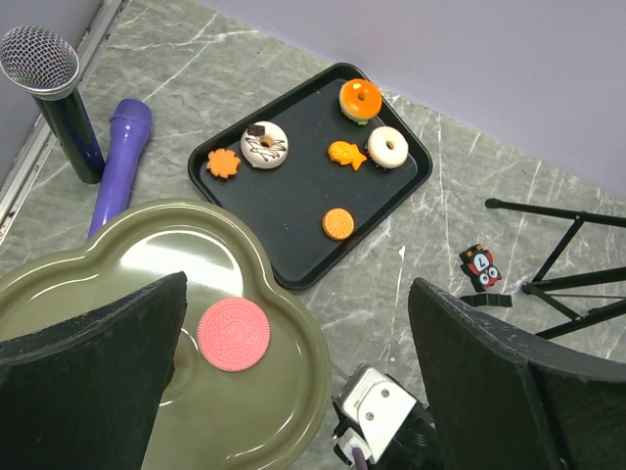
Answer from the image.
Estimate how far the microphone at (44, 83) lies from the black tray at (293, 211) in the physical scene.
Straight line: 33.1 centimeters.
Are the camera and the white donut at (389, 147) separated by more than 40 centimeters?
yep
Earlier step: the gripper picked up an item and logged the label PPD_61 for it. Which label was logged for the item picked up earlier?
The label logged was PPD_61.
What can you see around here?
Toy donuts, biscuits, a black tray, a green plate, a microphone, a purple cylinder and a black stand.
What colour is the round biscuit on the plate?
The round biscuit on the plate is pink.
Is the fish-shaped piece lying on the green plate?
No, the fish-shaped piece is on the black tray.
In this image, is the pink cookie at (233, 334) over 50 centimeters away from the camera?
nope
